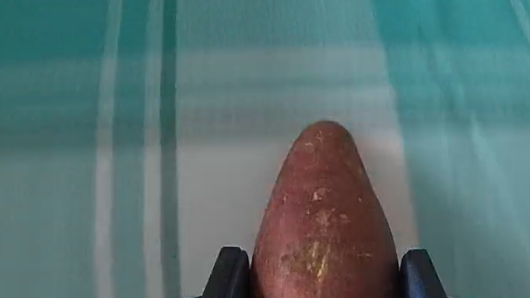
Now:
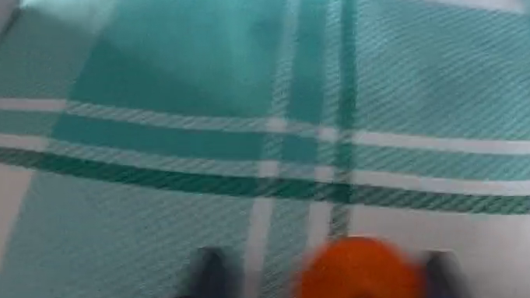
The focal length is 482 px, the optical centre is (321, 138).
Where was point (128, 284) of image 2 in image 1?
out of view
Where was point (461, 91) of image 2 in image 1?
out of view
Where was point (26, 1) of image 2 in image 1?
out of view
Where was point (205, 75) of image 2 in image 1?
out of view
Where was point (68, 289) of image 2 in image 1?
out of view
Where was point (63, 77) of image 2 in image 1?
out of view
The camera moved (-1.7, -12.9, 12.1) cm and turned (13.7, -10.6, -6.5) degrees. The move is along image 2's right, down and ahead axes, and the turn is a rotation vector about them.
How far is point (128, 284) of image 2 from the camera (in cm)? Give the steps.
Match in image 1: out of view, so can't triangulate
Estimated depth: about 12.0 cm
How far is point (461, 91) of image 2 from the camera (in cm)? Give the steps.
Match in image 1: out of view, so can't triangulate
Estimated depth: about 16.6 cm
